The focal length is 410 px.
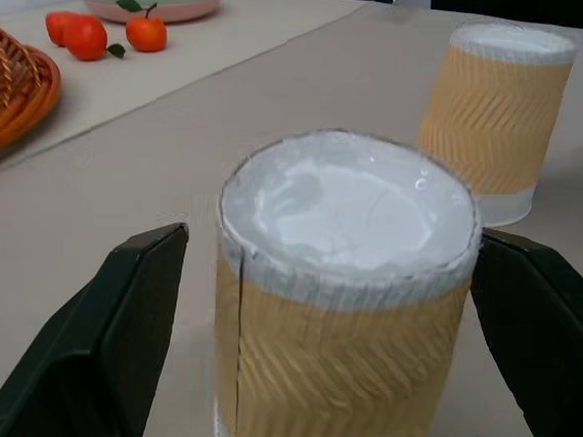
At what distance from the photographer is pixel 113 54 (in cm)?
40.5

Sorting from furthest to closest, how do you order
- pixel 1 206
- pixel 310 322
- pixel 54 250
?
pixel 1 206
pixel 54 250
pixel 310 322

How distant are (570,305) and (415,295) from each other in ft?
0.080

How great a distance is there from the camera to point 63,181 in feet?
0.732

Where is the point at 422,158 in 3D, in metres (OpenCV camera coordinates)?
(0.031, -0.015, 0.096)

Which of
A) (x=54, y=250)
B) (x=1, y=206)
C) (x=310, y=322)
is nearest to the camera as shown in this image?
(x=310, y=322)

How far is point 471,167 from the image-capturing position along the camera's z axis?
7.50 inches

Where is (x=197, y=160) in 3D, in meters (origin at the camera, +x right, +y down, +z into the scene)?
(-0.057, -0.036, 0.246)

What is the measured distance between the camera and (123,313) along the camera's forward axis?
64 millimetres

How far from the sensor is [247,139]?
0.881 feet

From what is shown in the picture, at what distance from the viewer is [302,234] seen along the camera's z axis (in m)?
0.077

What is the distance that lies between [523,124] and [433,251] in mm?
141

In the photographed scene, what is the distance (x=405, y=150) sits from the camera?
0.322ft

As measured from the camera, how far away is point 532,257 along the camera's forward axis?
0.248 ft

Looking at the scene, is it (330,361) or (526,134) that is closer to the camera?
(330,361)

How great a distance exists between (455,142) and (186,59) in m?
0.304

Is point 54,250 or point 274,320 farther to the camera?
point 54,250

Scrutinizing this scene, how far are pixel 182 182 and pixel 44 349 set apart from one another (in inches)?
6.85

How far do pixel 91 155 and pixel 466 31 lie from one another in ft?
0.723

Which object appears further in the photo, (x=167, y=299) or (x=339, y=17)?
(x=339, y=17)

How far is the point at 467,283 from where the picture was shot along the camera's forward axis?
0.076 metres

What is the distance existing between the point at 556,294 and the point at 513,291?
0.011 meters

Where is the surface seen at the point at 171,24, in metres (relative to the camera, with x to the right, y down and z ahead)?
(-0.154, -0.250, 0.508)
